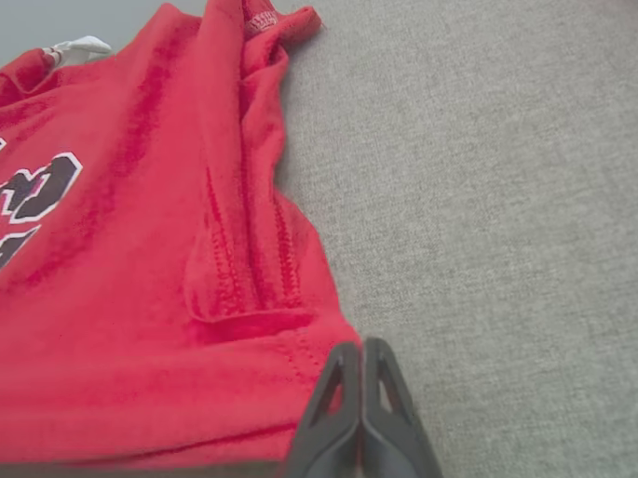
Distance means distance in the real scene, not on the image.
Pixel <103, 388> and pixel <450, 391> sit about 0.10 m from each other.
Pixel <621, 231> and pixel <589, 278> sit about 0.02 m from each other.
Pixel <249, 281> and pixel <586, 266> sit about 0.10 m from each other.
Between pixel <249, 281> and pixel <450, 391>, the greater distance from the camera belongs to pixel <249, 281>.
